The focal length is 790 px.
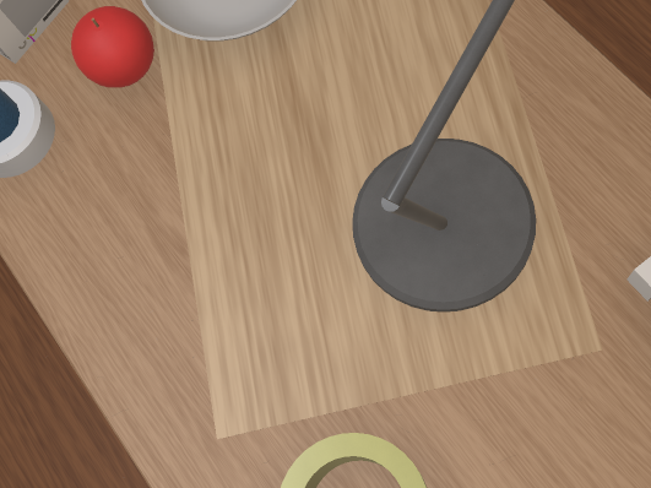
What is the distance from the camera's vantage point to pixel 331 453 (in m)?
0.568

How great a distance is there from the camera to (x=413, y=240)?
642mm

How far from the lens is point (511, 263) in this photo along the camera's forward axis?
2.047 feet

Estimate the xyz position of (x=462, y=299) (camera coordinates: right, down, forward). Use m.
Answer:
(0.108, 0.044, 0.620)

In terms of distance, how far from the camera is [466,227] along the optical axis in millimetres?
639

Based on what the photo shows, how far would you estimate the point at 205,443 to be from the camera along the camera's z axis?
63.2 centimetres

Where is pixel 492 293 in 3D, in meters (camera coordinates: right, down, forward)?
(0.131, 0.039, 0.622)

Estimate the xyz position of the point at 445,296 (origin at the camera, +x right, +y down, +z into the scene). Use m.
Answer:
(0.095, 0.041, 0.623)

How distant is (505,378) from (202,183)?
30.9cm

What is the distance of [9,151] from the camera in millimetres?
706

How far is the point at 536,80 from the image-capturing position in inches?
27.26

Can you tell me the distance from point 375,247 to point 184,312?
6.71 inches

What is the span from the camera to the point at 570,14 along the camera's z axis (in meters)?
1.693

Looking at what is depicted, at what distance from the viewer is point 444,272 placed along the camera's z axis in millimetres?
629
